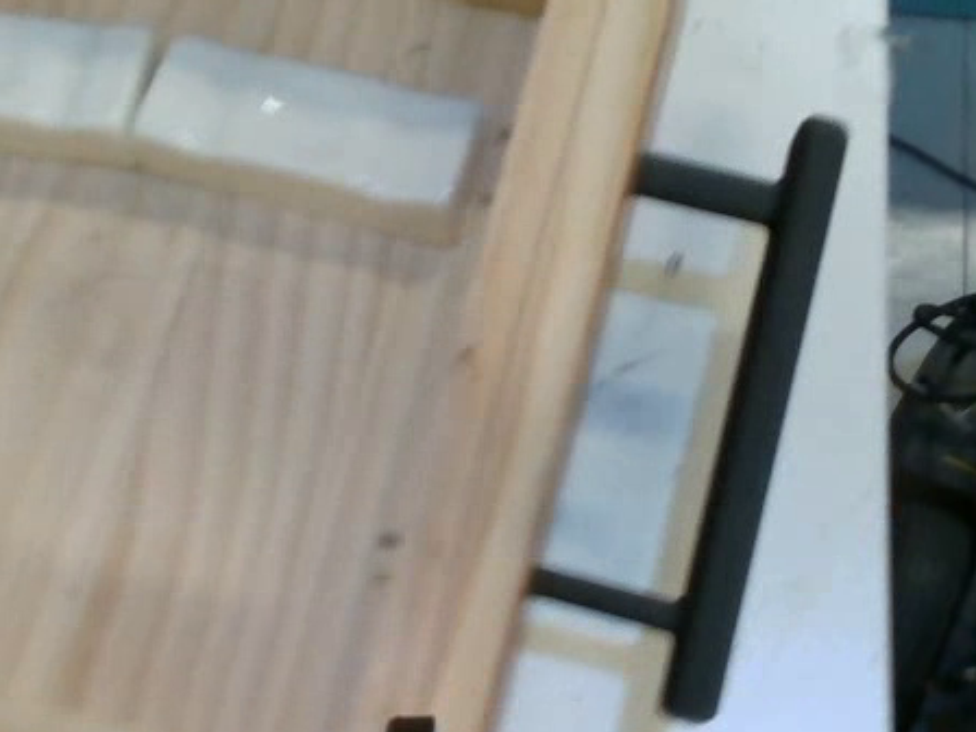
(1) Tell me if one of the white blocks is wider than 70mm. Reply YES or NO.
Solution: NO
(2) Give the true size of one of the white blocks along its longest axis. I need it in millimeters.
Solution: around 105mm
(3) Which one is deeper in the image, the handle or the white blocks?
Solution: the white blocks
